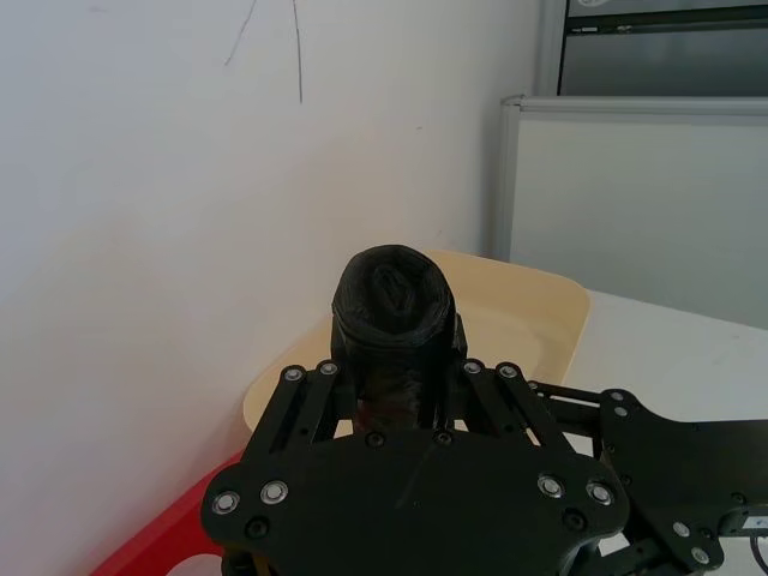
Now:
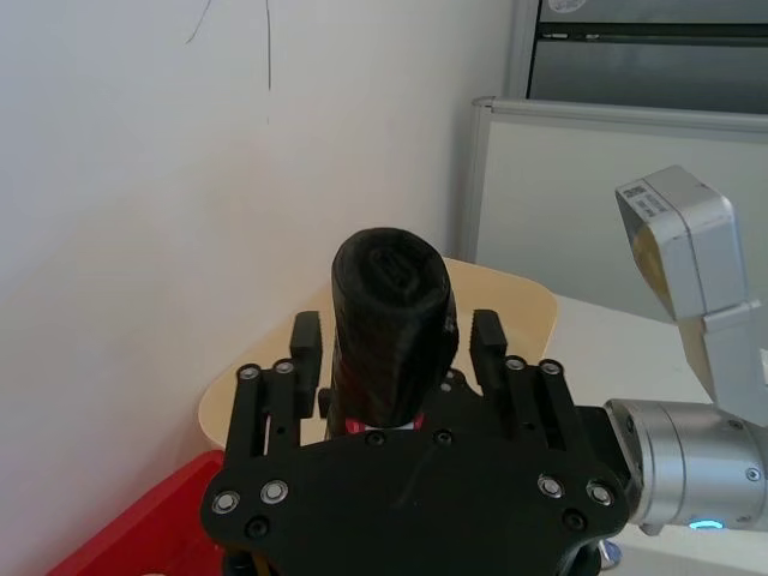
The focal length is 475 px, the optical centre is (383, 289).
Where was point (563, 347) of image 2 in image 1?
[599, 342]
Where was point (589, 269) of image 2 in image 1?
[627, 263]
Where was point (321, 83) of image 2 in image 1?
[350, 92]
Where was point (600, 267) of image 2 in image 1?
[638, 261]
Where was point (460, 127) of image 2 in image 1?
[489, 127]
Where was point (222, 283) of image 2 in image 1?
[262, 285]
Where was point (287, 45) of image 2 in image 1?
[317, 58]
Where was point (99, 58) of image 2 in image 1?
[149, 83]
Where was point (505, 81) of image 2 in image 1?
[535, 78]
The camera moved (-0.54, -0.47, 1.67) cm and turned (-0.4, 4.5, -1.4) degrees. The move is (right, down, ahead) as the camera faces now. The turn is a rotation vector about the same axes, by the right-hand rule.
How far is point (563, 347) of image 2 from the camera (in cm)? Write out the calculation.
Match in image 1: (599, 342)
Lens distortion: small
With the camera's turn undone = (599, 342) rotated by (0.4, -4.5, 1.4) degrees = (554, 342)
Parallax in x = 554 - 563 = -9 px, too small to triangulate
Depth by eye ≈ 63.1 cm
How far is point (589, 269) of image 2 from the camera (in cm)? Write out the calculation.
Match in image 1: (627, 263)
Lens distortion: small
With the camera's turn undone = (627, 263) rotated by (0.4, -4.5, 1.4) degrees = (582, 266)
Parallax in x = 582 - 589 = -7 px, too small to triangulate
Depth by eye ≈ 85.9 cm
